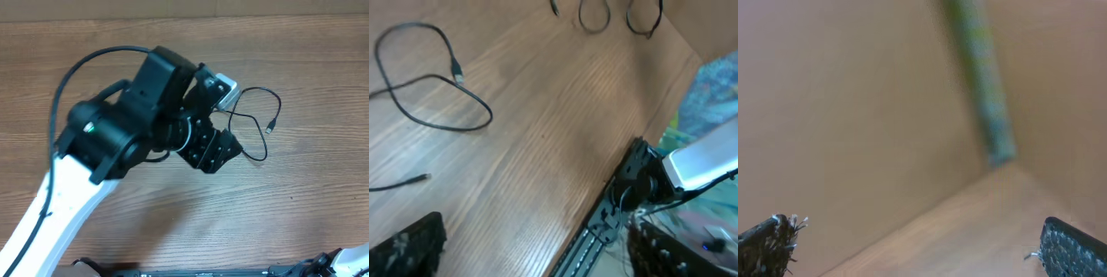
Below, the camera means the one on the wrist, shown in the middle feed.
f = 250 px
What is the distance between the camera and the metal rail at <601, 223> (mm)? Number only. Answer: 482
Point <674, 132> is how far from the camera (mm)? Number only. Answer: 1097
Let me know whether point <652, 188> is farther from the camera than 300 mm. Answer: yes
Distance of point <566, 171> from the lens (mm)? Number only. Answer: 502
How far does the camera sit from point <573, 124> (mm)? Number only. Answer: 534
need distance the metal rail at <601, 223> to point <666, 164>
Answer in mm. Number only. Answer: 176
